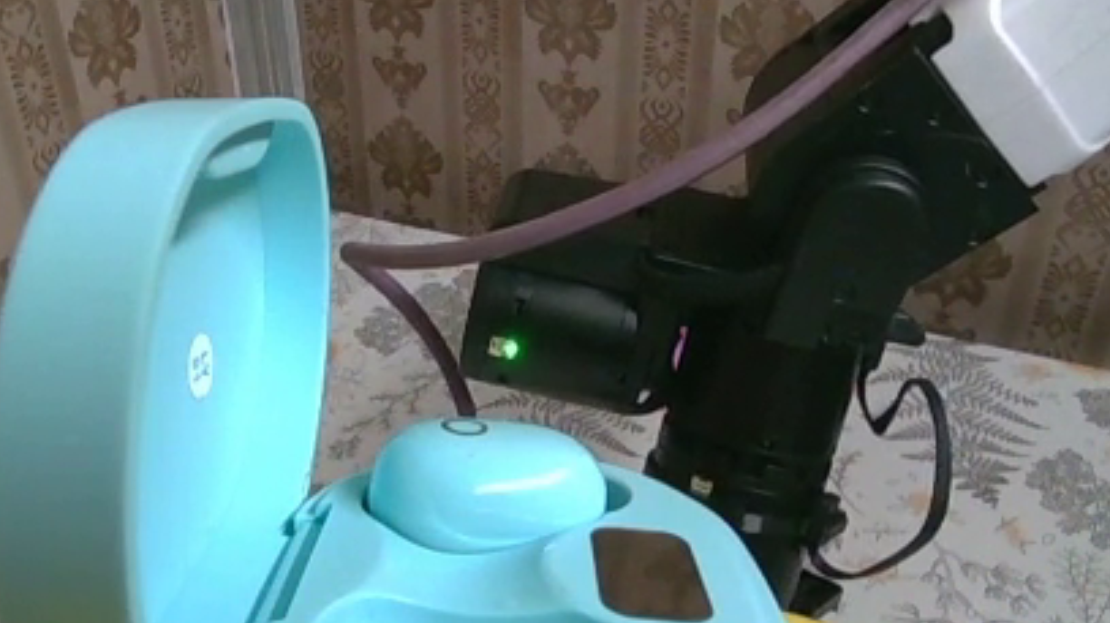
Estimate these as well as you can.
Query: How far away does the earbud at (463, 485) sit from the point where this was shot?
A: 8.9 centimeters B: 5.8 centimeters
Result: A: 8.9 centimeters
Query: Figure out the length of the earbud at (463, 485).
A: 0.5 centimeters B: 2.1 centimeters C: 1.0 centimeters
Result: B: 2.1 centimeters
